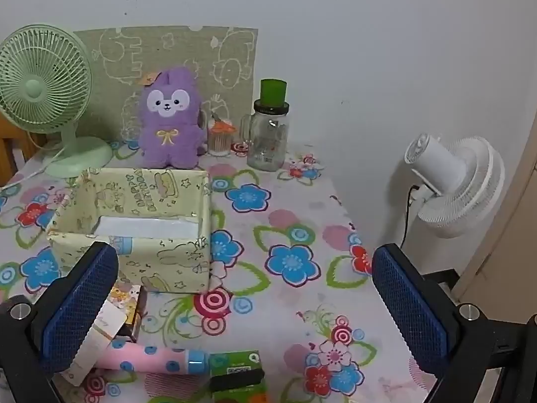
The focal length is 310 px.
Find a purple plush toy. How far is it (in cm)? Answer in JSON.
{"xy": [170, 137], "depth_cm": 61.7}
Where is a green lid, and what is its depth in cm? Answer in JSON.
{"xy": [272, 89], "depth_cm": 59.2}
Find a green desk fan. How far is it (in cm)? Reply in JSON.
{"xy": [40, 78], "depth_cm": 43.9}
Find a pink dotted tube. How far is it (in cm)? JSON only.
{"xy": [131, 357], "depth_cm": 25.5}
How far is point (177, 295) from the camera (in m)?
0.364
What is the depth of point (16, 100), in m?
0.446
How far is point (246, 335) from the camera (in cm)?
31.8
